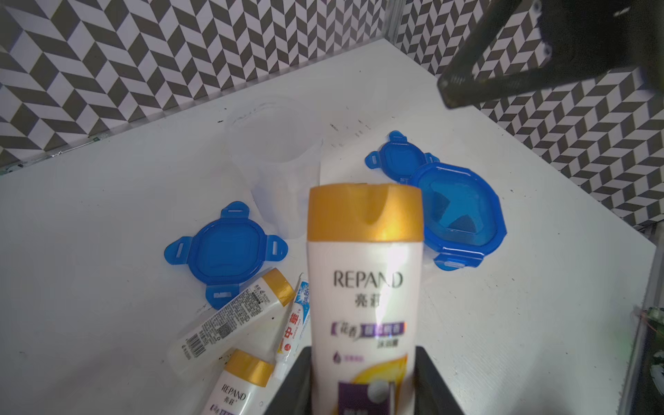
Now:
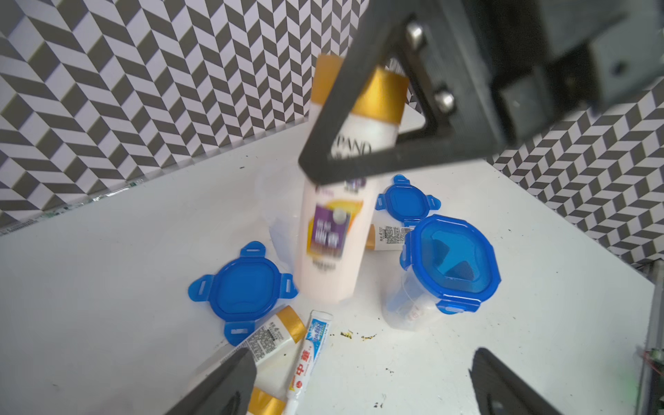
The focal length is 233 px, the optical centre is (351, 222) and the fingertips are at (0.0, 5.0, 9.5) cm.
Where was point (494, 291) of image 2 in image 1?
[498, 244]
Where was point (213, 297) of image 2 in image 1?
[192, 260]
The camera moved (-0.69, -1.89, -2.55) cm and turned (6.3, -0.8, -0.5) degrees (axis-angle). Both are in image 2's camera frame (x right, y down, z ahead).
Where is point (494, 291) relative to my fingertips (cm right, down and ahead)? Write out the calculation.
Match in image 1: (498, 244)
Lens distortion: small, but non-square pixels can throw off triangulation
Depth: about 19.7 cm
Right of the camera: about 11.9 cm
Down from the camera: about 5.4 cm
Offset = (right, down, depth) - fingertips = (11.9, 5.4, 19.7) - (0.0, 5.0, 9.5) = (11.9, 0.4, 10.2) cm
If I closed now, would that point be between the fingertips? no
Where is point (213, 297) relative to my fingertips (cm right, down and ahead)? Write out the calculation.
Match in image 1: (192, 260)
Lens distortion: small
With the camera's turn undone = (192, 260) rotated by (-6.3, 0.8, 0.5) degrees = (193, 285)
Disparity in x = 193 - 213 = -20 px
Pixels from centre = 193 - 351 = -158 px
Depth = (focal length * move right - pixels from centre * move ahead) / disparity = (233 * (-0.69) - (-158) * (-2.55)) / (-20) = (-160.77 - 402.9) / (-20) = -563.67 / (-20) = 28.2 cm
Right of the camera: about -16.9 cm
Down from the camera: about 8.6 cm
Offset = (right, down, depth) - fingertips = (-16.9, 8.6, 28.2) - (0.0, 5.0, 9.5) = (-16.9, 3.6, 18.7) cm
If I closed now, would that point be between the fingertips? no
